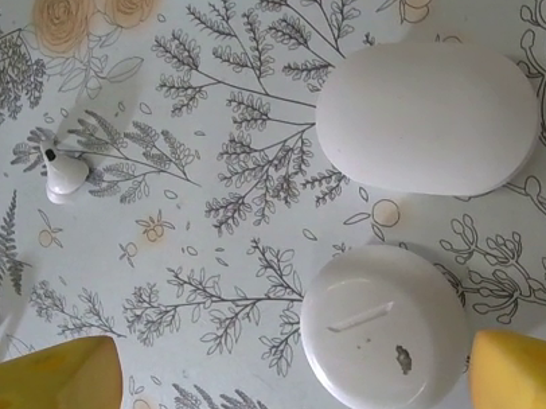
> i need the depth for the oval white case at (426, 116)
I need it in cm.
around 13.3 cm
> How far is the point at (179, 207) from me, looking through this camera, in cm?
around 20.7 cm
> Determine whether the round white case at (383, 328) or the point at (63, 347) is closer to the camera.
the point at (63, 347)
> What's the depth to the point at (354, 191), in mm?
around 172 mm
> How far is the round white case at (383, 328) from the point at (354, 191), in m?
around 0.046 m
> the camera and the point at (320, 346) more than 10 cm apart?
yes
